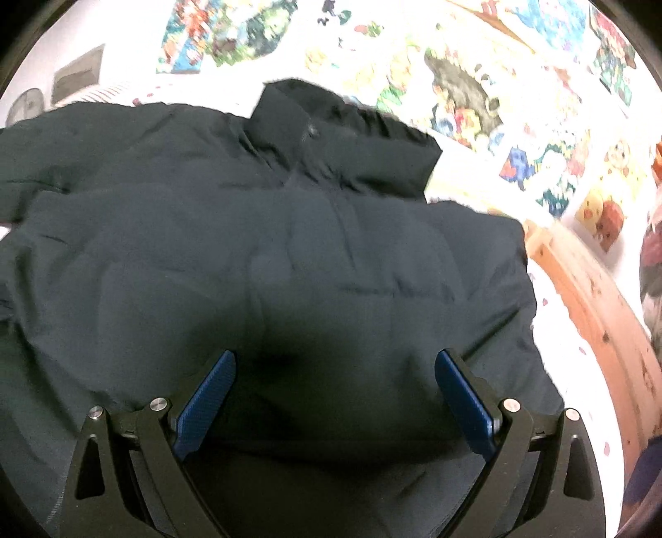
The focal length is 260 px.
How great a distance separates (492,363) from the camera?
5.31 inches

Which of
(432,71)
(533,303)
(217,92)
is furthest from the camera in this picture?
(217,92)

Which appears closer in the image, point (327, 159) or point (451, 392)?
point (451, 392)

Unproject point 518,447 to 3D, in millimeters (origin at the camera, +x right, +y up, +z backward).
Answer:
(52, -46, -45)

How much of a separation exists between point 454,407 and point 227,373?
95 mm

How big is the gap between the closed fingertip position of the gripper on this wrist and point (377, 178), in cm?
22.3

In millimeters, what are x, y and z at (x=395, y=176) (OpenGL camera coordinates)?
(73, 123, -278)

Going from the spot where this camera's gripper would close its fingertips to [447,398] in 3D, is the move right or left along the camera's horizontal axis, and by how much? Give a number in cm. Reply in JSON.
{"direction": "right", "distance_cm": 4.7}

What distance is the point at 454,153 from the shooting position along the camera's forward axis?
0.508 metres

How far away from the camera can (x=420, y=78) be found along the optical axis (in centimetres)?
41.7

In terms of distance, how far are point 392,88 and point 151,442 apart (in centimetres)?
65.5

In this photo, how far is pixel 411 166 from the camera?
0.886 ft

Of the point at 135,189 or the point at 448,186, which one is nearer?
the point at 135,189

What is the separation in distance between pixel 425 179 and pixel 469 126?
360 millimetres

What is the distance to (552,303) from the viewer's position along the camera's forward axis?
23.4cm

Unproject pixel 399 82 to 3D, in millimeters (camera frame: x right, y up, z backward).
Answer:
(151, 448, -435)

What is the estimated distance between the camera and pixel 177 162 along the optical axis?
189mm

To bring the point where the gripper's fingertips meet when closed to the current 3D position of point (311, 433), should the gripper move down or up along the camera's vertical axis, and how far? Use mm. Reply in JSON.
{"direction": "down", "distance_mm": 31}

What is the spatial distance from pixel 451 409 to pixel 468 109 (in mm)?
624

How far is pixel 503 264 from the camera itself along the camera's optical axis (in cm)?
20.1

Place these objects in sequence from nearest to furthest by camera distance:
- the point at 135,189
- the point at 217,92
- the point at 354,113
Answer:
the point at 135,189, the point at 354,113, the point at 217,92

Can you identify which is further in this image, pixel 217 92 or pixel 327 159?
pixel 217 92

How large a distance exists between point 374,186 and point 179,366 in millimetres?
266

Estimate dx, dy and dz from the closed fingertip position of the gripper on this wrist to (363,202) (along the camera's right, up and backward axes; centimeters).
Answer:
(2.4, 10.1, -7.5)

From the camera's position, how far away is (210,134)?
235 mm

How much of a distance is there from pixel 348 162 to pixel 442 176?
354 mm

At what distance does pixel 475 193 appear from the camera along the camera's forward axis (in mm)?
526
